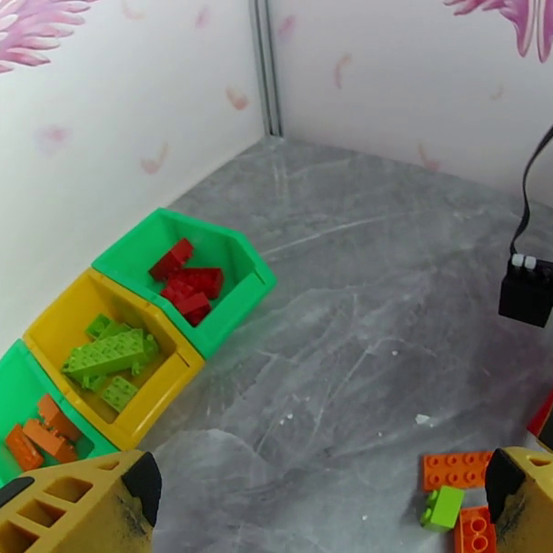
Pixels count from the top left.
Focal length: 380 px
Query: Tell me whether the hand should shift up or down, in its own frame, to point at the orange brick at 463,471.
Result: down
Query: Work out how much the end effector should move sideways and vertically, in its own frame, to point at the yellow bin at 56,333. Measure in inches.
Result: 11.9 in to the left and 4.7 in down
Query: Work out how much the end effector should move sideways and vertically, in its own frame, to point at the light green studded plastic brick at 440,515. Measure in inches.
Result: 3.3 in to the right and 6.7 in down
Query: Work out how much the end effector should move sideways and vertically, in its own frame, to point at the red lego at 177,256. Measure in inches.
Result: 6.7 in to the left and 3.0 in down
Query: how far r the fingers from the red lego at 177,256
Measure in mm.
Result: about 382 mm
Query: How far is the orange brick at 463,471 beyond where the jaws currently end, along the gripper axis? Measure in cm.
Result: about 11.4 cm
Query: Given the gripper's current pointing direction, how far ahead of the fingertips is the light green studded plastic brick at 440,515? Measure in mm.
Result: about 71 mm
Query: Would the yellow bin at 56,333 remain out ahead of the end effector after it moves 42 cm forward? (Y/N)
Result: N
